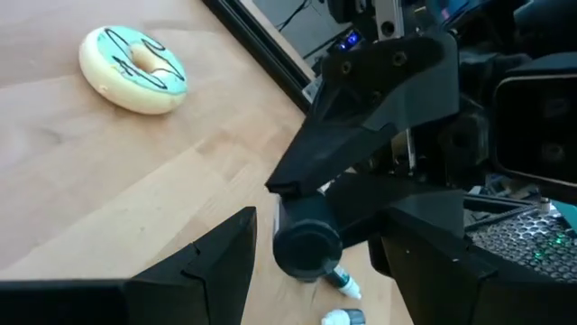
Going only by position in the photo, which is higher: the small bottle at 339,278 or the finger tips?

The finger tips are higher in the photo.

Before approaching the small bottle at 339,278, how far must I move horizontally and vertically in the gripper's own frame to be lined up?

Move the gripper 3.6 cm to the right and 14.2 cm down.

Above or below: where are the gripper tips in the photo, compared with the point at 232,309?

In the photo, the gripper tips are above the point at 232,309.

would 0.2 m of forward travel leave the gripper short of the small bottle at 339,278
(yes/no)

No.

